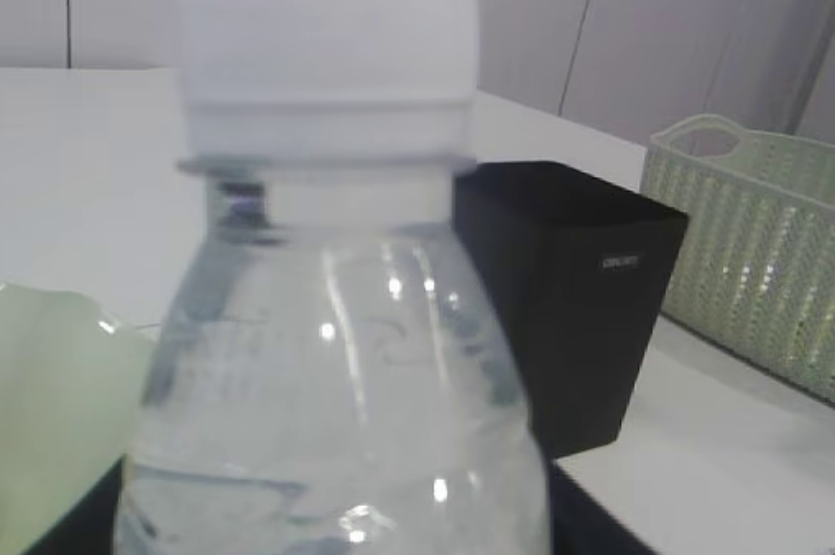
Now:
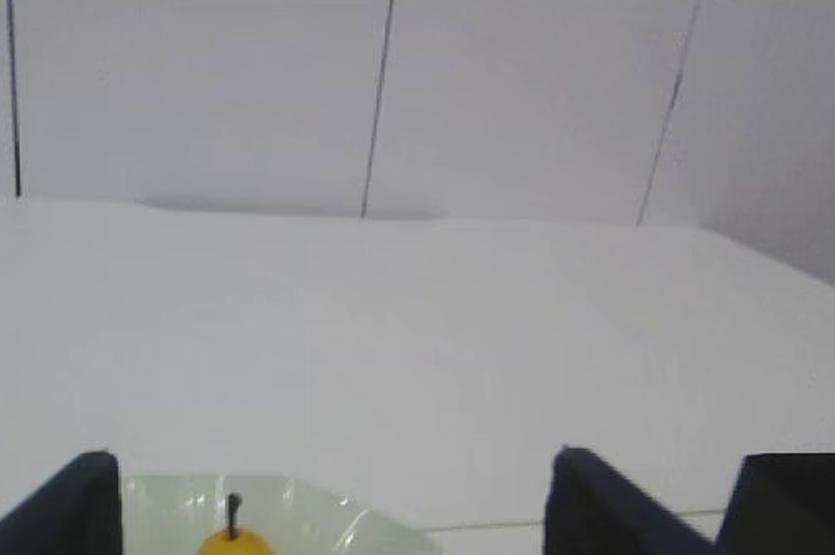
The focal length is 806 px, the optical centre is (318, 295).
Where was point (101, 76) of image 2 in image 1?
out of view
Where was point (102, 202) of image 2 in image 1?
out of view
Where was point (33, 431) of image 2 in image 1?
out of view
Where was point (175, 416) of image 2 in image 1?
out of view
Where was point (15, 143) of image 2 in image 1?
out of view
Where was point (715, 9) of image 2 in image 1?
out of view
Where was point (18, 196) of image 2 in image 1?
out of view
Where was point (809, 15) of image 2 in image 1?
out of view
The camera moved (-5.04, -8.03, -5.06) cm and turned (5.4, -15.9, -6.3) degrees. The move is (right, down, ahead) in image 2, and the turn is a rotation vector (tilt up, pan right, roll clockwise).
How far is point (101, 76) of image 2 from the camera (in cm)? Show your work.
Same point in image 1: out of view, so can't triangulate
Estimated depth ≈ 86.7 cm
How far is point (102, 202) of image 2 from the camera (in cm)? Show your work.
Same point in image 1: out of view, so can't triangulate
Estimated depth ≈ 92.4 cm
